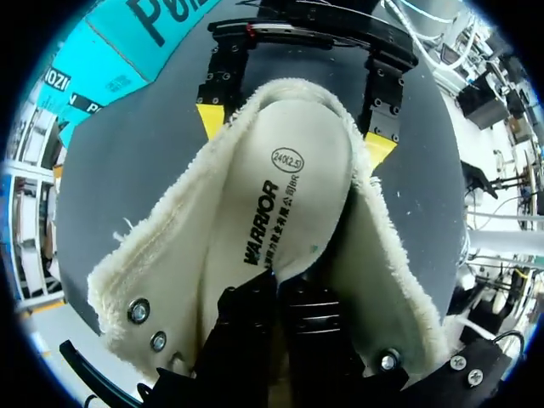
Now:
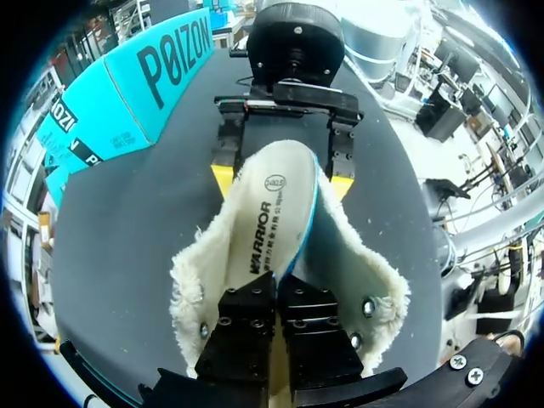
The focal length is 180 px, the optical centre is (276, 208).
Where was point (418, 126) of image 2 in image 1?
[459, 104]
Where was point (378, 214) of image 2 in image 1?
[411, 188]
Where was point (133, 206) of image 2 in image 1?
[125, 151]
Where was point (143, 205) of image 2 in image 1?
[134, 150]
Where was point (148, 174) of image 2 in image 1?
[142, 116]
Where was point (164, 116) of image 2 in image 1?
[165, 52]
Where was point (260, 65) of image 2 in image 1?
out of view
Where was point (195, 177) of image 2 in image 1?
[189, 114]
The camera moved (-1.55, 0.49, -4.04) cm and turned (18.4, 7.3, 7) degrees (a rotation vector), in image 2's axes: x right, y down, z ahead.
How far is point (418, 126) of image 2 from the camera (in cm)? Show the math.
In image 1: (459, 104)
Lens distortion: too large to triangulate
Depth by eye ≈ 140.3 cm
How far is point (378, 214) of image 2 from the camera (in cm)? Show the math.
In image 1: (411, 188)
Lens distortion: too large to triangulate
Depth by eye ≈ 17.1 cm
